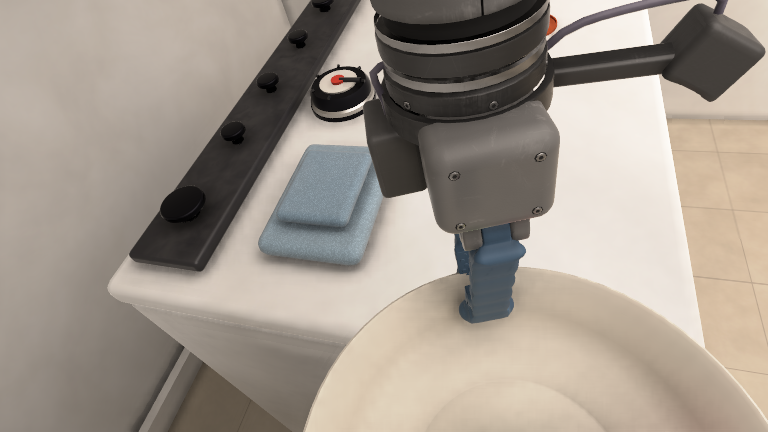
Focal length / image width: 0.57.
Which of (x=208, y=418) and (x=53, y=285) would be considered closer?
(x=53, y=285)

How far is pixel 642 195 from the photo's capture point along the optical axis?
1.970 ft

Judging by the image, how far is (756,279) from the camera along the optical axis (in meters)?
1.414

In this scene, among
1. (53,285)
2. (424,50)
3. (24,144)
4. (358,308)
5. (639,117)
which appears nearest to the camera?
(424,50)

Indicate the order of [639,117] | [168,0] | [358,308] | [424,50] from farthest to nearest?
[168,0], [639,117], [358,308], [424,50]

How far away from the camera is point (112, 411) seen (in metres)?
1.314

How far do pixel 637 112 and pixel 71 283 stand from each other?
4.384 feet

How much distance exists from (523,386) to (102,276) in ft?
4.235

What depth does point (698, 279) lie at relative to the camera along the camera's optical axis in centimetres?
144.9

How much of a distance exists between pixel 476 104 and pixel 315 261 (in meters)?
0.502

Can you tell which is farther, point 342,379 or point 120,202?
point 120,202

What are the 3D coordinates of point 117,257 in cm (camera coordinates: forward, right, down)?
(128.4, -76.6, 11.9)

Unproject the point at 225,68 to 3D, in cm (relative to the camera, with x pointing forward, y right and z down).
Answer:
(165.3, -58.7, -54.6)

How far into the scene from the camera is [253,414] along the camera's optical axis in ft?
4.710

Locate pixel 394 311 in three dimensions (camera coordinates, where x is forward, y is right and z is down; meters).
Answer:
(0.293, 0.007, 0.063)

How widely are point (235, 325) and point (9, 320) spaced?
2.440 feet

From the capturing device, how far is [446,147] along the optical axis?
0.154 meters

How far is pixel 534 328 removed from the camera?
306mm

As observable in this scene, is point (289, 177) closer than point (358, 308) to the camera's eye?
No

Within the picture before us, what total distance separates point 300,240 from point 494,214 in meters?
0.472

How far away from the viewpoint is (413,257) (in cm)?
60.5

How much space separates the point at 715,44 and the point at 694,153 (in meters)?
1.977

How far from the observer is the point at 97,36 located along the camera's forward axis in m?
1.167
